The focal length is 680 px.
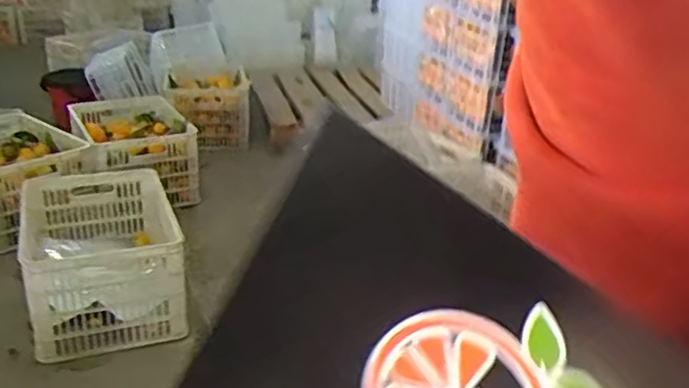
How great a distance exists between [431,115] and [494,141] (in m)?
0.289

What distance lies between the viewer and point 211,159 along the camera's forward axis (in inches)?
105.04

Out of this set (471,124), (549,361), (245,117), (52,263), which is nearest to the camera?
(549,361)

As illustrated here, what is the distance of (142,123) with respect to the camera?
2400 millimetres

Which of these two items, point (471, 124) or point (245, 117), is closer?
point (471, 124)

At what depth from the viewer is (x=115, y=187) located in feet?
6.174

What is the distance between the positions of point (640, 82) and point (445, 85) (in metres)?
2.117

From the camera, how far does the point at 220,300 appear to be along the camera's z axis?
1742 millimetres

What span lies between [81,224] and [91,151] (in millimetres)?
282

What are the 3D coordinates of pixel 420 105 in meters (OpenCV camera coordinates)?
(0.264, -0.304, 2.358)

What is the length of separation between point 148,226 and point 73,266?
0.487m

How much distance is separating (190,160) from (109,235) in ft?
1.311

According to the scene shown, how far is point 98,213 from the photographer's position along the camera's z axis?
1.893 metres

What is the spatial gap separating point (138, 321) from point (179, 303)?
0.100m

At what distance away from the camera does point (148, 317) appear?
158.4 cm

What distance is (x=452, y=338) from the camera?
0.213 metres

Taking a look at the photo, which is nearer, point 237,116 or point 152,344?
point 152,344

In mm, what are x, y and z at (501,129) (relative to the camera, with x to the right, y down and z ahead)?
(474, -196, 2068)

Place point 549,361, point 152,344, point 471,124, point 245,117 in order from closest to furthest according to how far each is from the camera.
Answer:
point 549,361, point 152,344, point 471,124, point 245,117

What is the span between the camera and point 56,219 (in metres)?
1.871

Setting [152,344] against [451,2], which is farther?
[451,2]

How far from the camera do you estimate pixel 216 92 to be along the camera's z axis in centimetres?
273.3

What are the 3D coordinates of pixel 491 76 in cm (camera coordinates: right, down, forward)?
(43.1, -34.4, 200.6)
